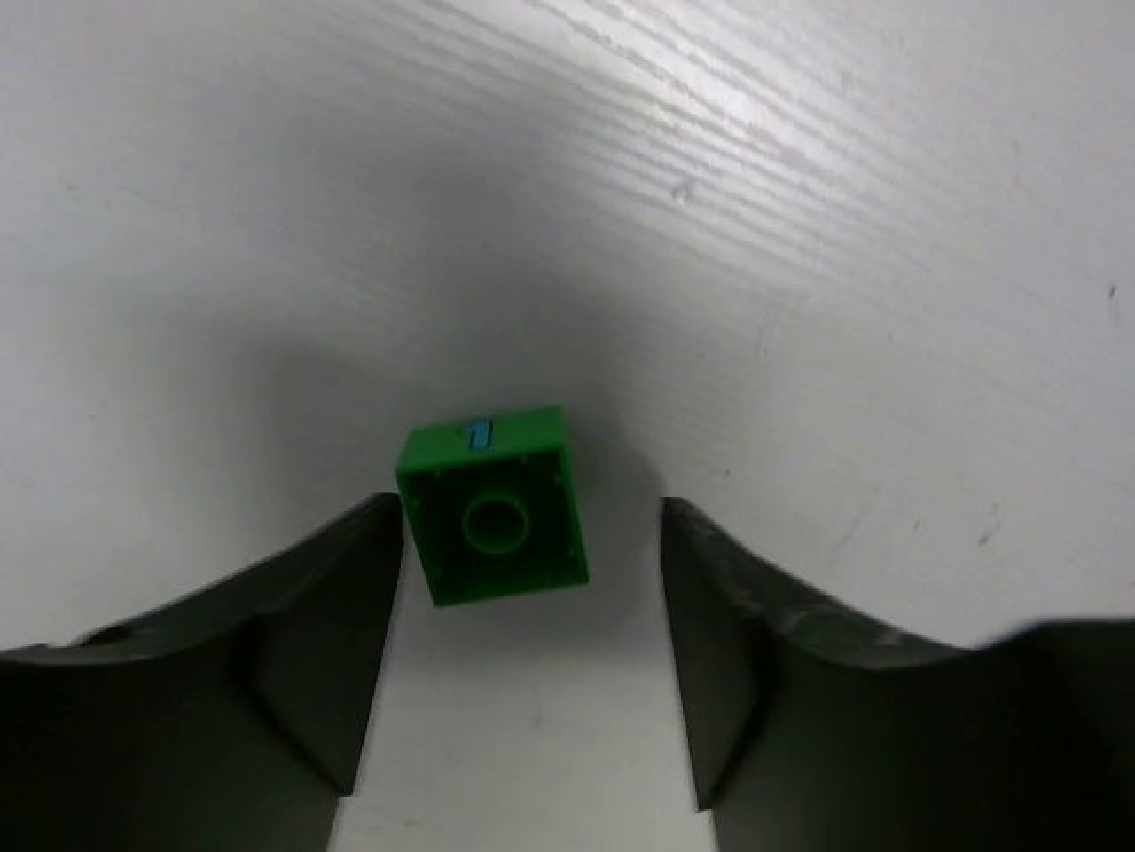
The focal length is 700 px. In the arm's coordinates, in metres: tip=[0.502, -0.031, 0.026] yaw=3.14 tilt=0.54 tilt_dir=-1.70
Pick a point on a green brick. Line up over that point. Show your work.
Green brick: pixel (493, 506)
Going straight down, the gripper lands at: (529, 511)
Error right in the picture: about -0.007 m
Error up in the picture: about 0.005 m
Picture right, in the arm's axes = (cos(yaw), sin(yaw)) = (cos(3.14), sin(3.14)) = (-1.000, 0.002)
Picture up, in the arm's axes = (-sin(yaw), cos(yaw)) = (-0.002, -1.000)
Move = error right * picture right + error up * picture up = -0.007 * (-1.000, 0.002) + 0.005 * (-0.002, -1.000) = (0.007, -0.005) m
Goal = tip + move = (0.502, -0.031) + (0.007, -0.005) = (0.509, -0.036) m
Distance to move = sqrt(0.007^2 + (-0.005)^2) = 0.009 m
Lined up to begin with (within 0.02 m)? 0.009 < 0.02, so yes
